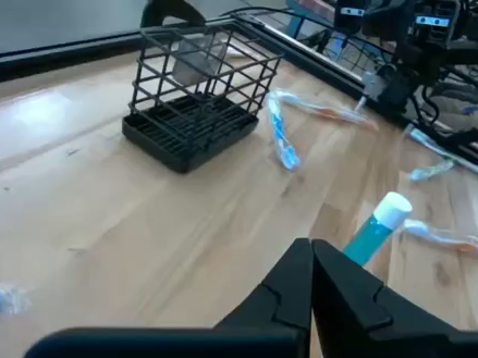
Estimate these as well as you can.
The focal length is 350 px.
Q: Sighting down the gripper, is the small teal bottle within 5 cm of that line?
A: nope
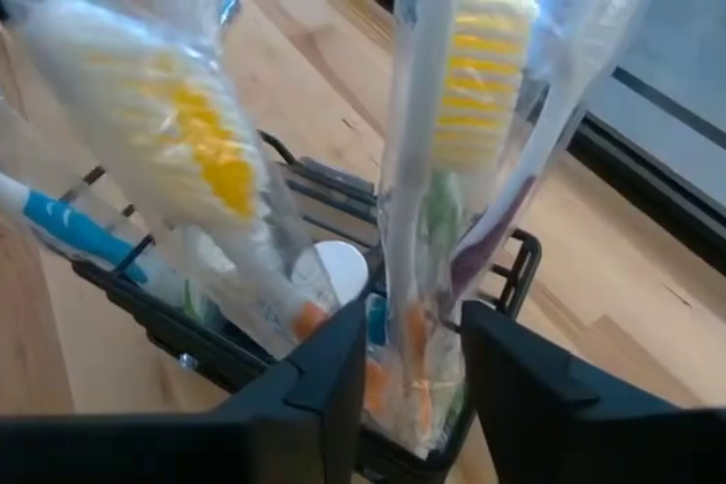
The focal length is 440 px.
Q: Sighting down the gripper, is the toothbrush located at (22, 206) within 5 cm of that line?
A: nope
